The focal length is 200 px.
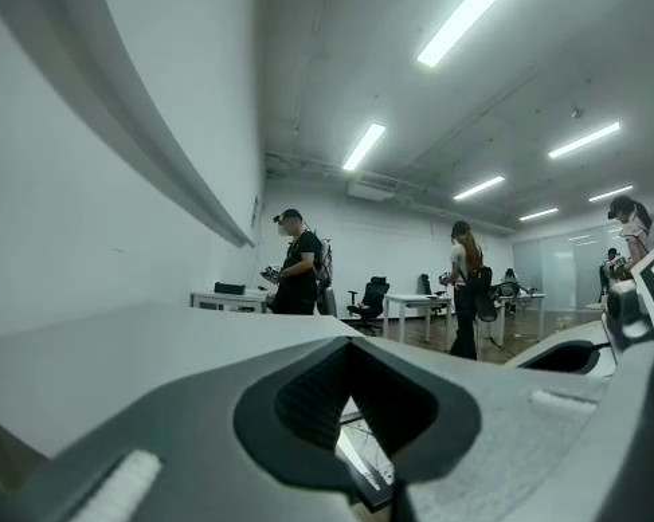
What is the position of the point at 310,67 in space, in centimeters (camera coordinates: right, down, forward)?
(-23.5, -218.0, 171.7)

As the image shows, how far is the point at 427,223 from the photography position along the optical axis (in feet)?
15.558

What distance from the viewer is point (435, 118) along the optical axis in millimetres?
2262

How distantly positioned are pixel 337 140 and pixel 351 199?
1.465 metres

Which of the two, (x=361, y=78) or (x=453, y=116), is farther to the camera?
(x=453, y=116)

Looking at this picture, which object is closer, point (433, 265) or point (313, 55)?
point (313, 55)

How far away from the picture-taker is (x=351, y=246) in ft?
13.814

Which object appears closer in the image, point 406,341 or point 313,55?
point 313,55

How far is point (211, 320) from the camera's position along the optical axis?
2.705 feet

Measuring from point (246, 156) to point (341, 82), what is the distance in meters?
1.466

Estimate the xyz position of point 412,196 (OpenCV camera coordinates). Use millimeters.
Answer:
(1998, -1485, 4310)

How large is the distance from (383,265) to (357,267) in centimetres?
61.3

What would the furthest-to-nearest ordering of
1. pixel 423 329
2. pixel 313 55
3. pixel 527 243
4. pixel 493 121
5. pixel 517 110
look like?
1. pixel 527 243
2. pixel 423 329
3. pixel 493 121
4. pixel 517 110
5. pixel 313 55

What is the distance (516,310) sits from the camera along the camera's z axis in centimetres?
407.6

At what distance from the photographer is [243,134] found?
1677 mm

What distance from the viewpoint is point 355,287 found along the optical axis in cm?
415.3

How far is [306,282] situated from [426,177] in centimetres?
405.4

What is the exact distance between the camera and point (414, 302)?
7.700 feet

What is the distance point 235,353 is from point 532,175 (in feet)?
20.028

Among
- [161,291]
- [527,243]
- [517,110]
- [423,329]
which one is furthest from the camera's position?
[527,243]

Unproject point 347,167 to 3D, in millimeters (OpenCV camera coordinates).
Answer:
(316, -1540, 3089)

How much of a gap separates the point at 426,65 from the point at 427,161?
7.659 ft

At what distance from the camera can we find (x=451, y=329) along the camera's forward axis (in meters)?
3.349
